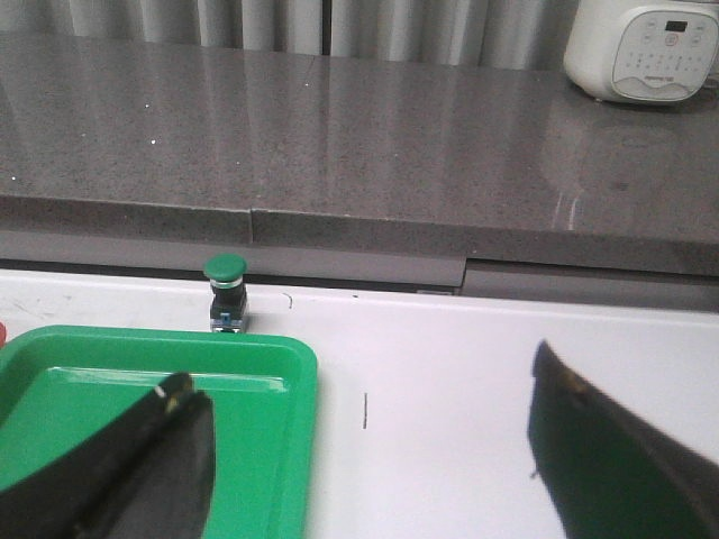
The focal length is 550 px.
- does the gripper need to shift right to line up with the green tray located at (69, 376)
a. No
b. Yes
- a
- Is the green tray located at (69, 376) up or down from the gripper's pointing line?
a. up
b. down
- b
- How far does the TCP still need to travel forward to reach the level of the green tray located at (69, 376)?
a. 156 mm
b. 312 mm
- b
